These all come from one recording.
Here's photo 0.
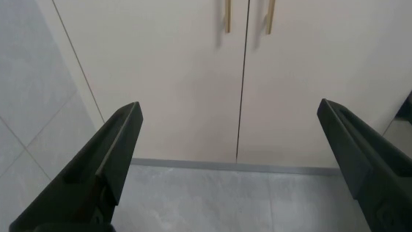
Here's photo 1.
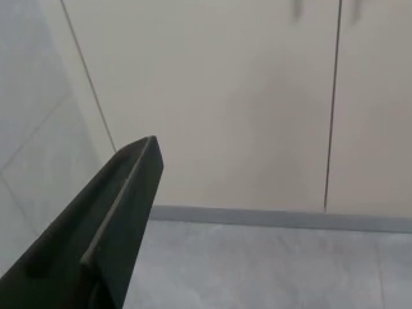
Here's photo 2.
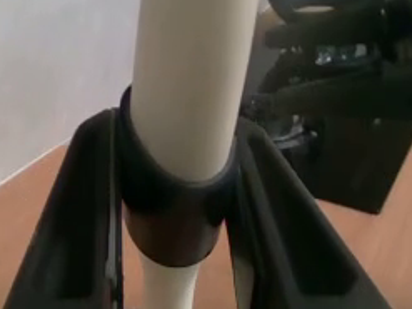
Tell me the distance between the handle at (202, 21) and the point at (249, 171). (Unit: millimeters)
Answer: 31mm
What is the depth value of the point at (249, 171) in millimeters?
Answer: 103mm
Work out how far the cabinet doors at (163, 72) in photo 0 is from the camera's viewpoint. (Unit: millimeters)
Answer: 613mm
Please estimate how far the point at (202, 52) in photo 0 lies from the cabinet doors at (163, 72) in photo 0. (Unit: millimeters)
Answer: 116mm
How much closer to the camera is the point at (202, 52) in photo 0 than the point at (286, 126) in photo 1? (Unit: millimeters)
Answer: 177mm
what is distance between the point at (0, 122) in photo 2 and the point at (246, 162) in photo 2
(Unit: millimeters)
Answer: 794mm
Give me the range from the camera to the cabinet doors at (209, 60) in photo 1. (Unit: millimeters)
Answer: 689mm
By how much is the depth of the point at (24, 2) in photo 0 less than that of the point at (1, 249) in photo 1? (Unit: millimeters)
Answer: 136mm
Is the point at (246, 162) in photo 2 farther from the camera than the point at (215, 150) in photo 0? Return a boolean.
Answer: false
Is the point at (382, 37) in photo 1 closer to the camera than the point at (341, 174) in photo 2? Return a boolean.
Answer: true
